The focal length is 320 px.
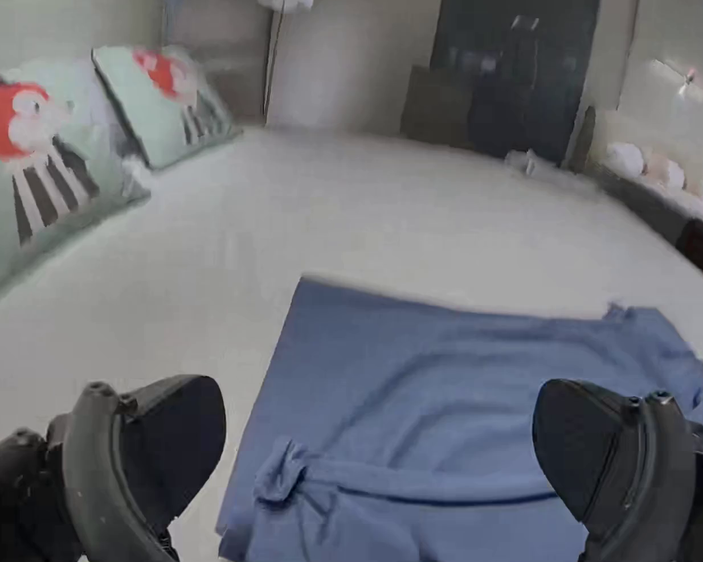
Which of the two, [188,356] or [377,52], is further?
[377,52]

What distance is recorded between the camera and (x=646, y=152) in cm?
184.7

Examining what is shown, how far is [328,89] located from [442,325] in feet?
8.37

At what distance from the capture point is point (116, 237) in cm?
45.5

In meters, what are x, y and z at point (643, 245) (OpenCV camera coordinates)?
(0.808, -0.067, 0.651)

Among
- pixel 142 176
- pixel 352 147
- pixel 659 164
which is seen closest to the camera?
pixel 142 176

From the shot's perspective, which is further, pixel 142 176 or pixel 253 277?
pixel 142 176

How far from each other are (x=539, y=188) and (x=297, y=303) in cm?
90.3

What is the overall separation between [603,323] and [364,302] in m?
0.36

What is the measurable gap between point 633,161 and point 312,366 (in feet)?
9.68

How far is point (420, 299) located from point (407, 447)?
20.7cm

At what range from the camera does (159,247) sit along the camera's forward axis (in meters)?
0.45

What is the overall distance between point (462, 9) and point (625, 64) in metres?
1.70

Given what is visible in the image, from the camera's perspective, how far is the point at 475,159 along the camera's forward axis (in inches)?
43.14

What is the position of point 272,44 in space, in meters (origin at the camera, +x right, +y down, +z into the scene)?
(-0.708, -1.892, 2.121)

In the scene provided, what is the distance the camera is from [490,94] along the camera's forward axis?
2243 millimetres

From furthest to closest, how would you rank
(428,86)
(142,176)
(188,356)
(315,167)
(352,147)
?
(428,86)
(352,147)
(315,167)
(142,176)
(188,356)

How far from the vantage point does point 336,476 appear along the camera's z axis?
232 mm

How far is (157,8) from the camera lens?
2.823ft

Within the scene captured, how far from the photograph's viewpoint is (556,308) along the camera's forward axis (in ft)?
1.37

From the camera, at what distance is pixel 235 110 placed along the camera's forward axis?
6.478 ft

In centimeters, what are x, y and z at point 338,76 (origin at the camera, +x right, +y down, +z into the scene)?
(-13.7, -164.5, 227.0)
